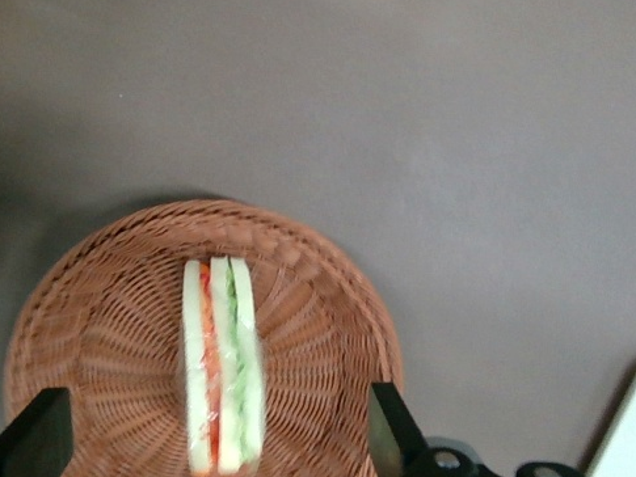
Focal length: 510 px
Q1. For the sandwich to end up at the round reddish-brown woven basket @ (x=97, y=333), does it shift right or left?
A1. left

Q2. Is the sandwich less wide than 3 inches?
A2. yes

